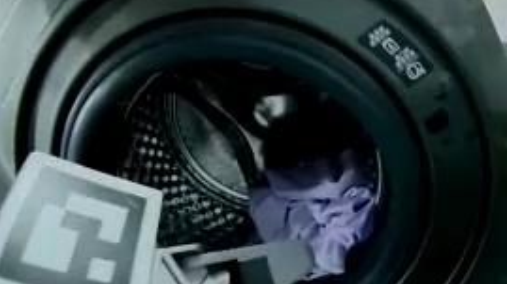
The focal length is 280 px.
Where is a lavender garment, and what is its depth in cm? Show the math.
Pixel: (317, 202)
Edge pixels: (303, 164), (327, 274)
Span in pixels = √((327 - 303)² + (274 - 164)²) = 113 px
Real span ≈ 15.1 cm
Depth = focal length · real span / span in pixels = 280 · 15.1 / 113 = 37.4 cm
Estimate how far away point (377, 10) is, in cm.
17.7
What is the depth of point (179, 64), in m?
0.200
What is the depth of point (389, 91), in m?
0.205
